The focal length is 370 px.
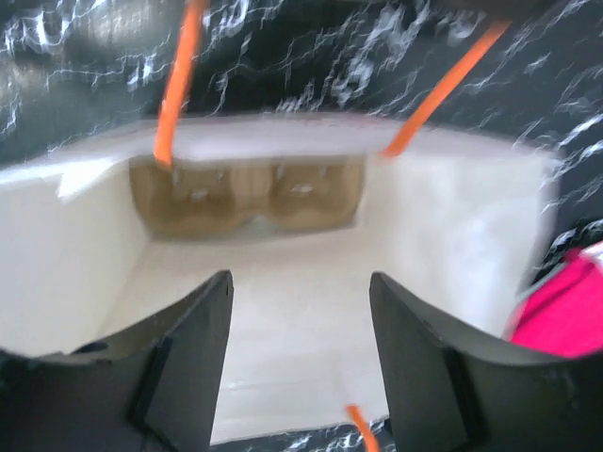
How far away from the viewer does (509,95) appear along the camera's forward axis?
40.2 cm

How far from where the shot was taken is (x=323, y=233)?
37.1 centimetres

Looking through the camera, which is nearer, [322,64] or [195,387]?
[195,387]

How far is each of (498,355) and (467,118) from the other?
39.6 centimetres

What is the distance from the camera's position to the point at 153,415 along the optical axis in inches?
2.73

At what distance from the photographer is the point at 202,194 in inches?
14.97

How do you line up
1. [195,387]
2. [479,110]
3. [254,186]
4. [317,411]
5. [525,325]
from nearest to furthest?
[195,387], [317,411], [254,186], [479,110], [525,325]

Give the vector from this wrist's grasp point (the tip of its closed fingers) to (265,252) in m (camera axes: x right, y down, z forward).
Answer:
(-0.035, 0.002, 0.189)

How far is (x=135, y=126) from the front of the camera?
0.356 metres

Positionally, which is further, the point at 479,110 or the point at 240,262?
the point at 479,110

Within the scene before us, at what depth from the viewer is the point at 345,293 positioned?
0.879ft

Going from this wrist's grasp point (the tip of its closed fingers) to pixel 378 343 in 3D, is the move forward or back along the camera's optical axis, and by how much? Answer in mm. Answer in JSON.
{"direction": "back", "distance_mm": 18}

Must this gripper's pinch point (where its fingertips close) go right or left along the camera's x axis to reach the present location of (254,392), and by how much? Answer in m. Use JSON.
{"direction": "left", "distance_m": 0.024}

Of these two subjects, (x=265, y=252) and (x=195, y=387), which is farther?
(x=265, y=252)

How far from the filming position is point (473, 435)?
6.3 cm

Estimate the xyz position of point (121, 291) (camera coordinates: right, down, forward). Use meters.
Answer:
(-0.142, 0.047, 0.282)

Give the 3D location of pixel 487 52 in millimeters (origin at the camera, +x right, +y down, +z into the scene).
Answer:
(192, -187, 384)

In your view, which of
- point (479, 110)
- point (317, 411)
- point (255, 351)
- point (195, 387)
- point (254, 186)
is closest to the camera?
point (195, 387)

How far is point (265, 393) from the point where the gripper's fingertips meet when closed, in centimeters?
7.5

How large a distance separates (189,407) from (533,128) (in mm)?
468

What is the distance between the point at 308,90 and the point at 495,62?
0.666 feet

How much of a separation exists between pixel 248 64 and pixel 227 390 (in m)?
0.293

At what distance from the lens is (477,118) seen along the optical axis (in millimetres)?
405

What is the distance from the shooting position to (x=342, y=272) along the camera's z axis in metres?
0.296

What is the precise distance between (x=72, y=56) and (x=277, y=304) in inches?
11.46

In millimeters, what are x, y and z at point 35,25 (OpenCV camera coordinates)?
(-234, -177, 317)

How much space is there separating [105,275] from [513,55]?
1.453 ft
